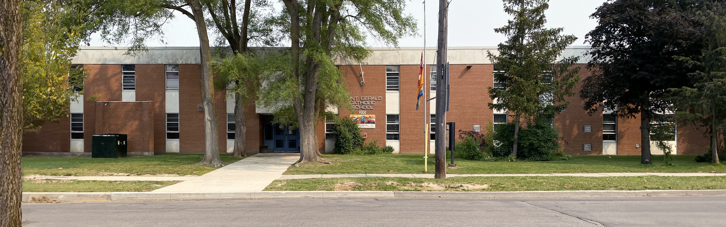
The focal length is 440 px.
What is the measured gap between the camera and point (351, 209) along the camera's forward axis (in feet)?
29.0

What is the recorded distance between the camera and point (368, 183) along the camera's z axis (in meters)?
12.4

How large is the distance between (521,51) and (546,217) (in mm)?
14299

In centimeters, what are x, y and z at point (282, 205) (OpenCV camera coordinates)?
(-173, 197, 952)

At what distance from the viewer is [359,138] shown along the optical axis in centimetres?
2608

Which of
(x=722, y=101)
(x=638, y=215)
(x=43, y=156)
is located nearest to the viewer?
(x=638, y=215)

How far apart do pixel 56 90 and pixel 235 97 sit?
26.3ft

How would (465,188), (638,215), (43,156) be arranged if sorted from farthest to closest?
(43,156) → (465,188) → (638,215)

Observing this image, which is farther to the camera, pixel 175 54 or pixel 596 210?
pixel 175 54

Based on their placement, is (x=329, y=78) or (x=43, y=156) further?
(x=43, y=156)

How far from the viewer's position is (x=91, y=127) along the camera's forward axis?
2656 cm

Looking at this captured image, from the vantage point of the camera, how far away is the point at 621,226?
7.22 meters

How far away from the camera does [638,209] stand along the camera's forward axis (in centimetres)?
888

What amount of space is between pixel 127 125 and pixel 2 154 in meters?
23.0

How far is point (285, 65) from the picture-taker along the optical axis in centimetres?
1781

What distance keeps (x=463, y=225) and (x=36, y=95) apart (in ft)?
65.8

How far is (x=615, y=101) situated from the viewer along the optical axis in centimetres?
2131

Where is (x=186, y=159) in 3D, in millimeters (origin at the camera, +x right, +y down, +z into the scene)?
(-8451, 2217, 21172)

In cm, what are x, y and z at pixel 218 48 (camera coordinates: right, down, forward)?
(-787, -355, 2417)

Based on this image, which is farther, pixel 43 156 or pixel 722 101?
pixel 43 156

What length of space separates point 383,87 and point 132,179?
52.2 ft

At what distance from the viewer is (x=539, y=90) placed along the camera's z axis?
2061 centimetres

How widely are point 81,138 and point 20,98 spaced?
84.5 ft
